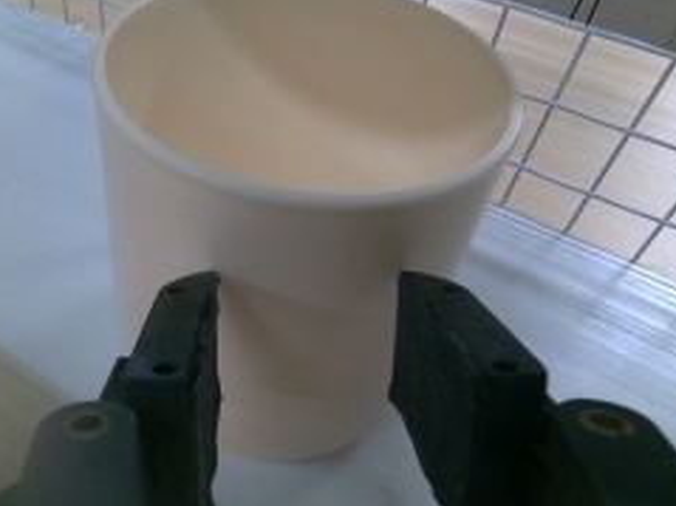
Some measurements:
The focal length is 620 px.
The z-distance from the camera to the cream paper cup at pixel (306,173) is 18.3 cm.
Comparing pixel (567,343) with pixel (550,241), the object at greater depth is pixel (550,241).
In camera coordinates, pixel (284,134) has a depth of 17.9 cm.
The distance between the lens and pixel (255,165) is 18.1 cm.
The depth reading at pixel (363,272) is 9.6 cm.
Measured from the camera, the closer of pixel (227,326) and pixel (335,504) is pixel (227,326).
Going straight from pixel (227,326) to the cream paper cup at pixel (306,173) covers 8.4 cm.
